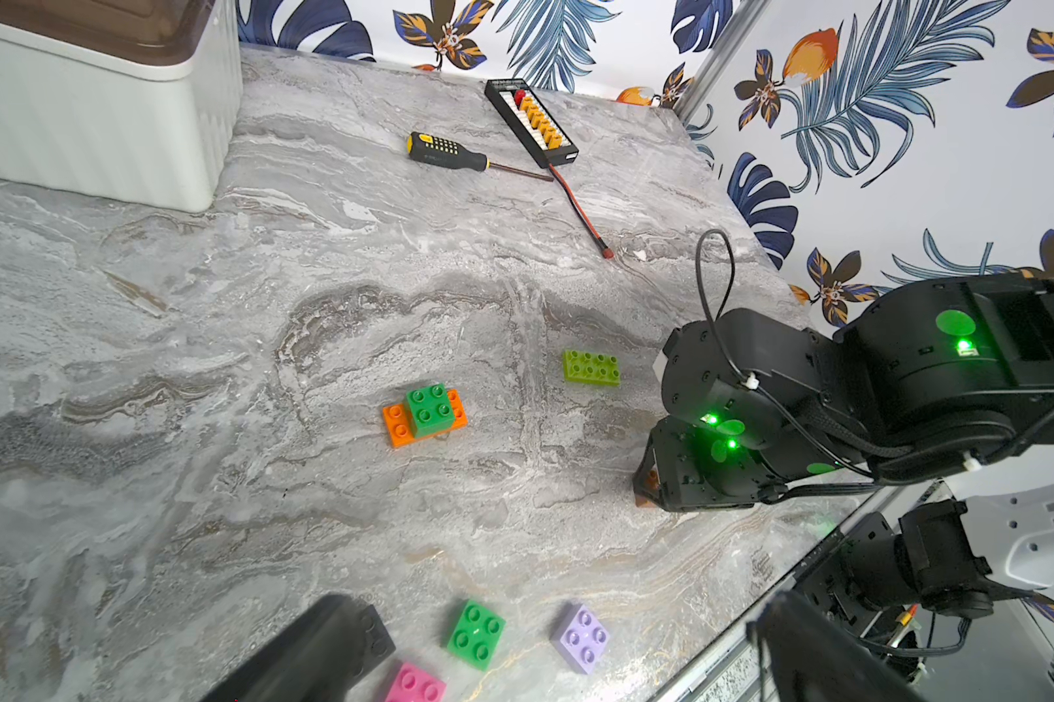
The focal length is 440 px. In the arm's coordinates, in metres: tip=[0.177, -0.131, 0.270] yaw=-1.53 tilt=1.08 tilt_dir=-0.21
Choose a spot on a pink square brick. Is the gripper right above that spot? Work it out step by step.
Pink square brick: at (417, 692)
Where the gripper would land: (399, 650)
Error right in the image ≈ 0.013 m
Error up in the image ≈ -0.022 m
Image right, in the arm's axes = (cos(yaw), sin(yaw)) = (cos(-1.53), sin(-1.53)) = (0.041, -0.999)
Image up, in the arm's axes = (-sin(yaw), cos(yaw)) = (0.999, 0.041)
Move = error right × image right + error up × image up = 0.013 × (0.041, -0.999) + (-0.022) × (0.999, 0.041) = (-0.021, -0.014) m
New position = tip + move = (0.177, -0.131) + (-0.021, -0.014) = (0.156, -0.145) m
Length of the move = √((-0.021)² + (-0.014)²) = 0.025 m
Lined up (within 0.02 m)? 0.025 ≥ 0.02, so no
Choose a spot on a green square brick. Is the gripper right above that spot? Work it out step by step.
Green square brick: at (478, 629)
Where the gripper would land: (399, 650)
Error right in the image ≈ 0.049 m
Error up in the image ≈ 0.012 m
Image right, in the arm's axes = (cos(yaw), sin(yaw)) = (cos(-1.53), sin(-1.53)) = (0.041, -0.999)
Image up, in the arm's axes = (-sin(yaw), cos(yaw)) = (0.999, 0.041)
Move = error right × image right + error up × image up = 0.049 × (0.041, -0.999) + 0.012 × (0.999, 0.041) = (0.014, -0.048) m
New position = tip + move = (0.177, -0.131) + (0.014, -0.048) = (0.191, -0.179) m
Length of the move = √(0.014² + (-0.048)²) = 0.050 m
Lined up (within 0.02 m)? 0.050 ≥ 0.02, so no
